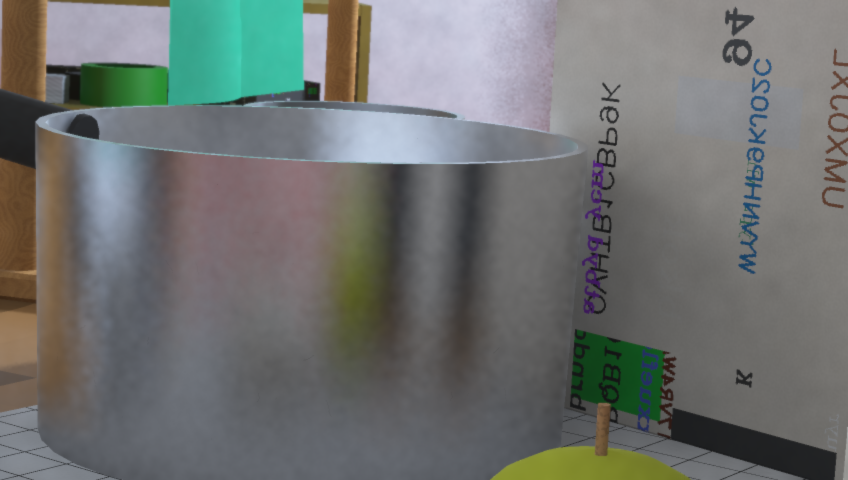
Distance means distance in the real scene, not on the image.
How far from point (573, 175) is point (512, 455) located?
0.08 meters

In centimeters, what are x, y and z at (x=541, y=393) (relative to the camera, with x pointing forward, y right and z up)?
(55.5, 3.5, -4.5)

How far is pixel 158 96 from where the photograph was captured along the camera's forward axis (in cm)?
228.9

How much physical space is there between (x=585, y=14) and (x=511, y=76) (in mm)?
2819

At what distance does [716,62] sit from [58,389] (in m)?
0.22

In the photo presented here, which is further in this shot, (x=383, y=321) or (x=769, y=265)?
(x=769, y=265)

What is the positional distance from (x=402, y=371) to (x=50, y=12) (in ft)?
9.40

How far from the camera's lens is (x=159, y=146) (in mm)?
644

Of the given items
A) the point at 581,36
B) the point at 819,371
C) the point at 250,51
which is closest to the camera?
the point at 819,371

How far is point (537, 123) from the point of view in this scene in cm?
345.4

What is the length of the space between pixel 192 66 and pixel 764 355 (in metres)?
0.41

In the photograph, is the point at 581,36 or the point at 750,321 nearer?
the point at 750,321

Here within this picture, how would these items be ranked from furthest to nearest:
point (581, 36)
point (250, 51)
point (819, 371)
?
point (250, 51) → point (581, 36) → point (819, 371)

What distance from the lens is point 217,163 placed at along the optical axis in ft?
1.65

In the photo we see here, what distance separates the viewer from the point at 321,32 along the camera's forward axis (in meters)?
3.36

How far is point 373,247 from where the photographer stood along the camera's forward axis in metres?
0.51

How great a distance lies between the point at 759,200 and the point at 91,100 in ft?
5.84

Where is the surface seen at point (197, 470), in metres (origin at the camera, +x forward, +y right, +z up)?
(0.519, -0.063, -0.064)

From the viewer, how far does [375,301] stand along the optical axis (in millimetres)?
510

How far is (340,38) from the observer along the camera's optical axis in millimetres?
1145

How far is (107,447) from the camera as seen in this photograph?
53.2 centimetres

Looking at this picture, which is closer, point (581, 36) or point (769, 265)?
point (769, 265)

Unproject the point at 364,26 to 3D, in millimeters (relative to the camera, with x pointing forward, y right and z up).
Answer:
(2285, -72, 260)
